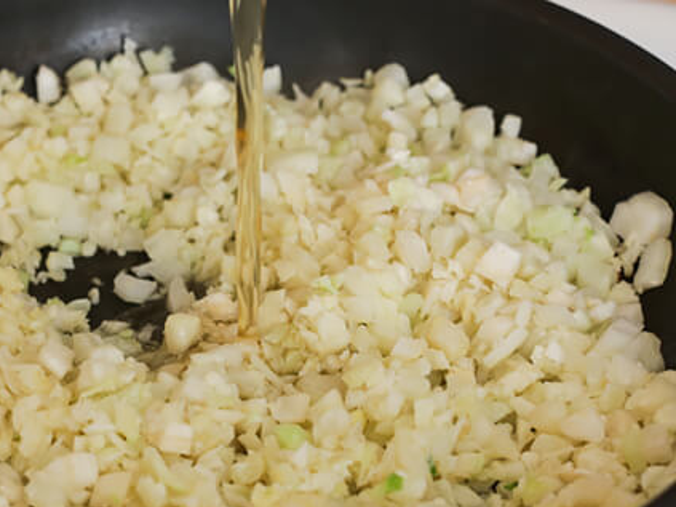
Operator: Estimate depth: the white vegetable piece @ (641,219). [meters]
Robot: 0.412m
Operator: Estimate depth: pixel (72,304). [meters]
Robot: 0.420m
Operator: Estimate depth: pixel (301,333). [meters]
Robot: 0.399m
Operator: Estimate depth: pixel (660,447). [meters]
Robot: 0.365m
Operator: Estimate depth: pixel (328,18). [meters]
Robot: 0.459m
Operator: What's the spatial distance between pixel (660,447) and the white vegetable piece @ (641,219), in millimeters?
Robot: 72mm
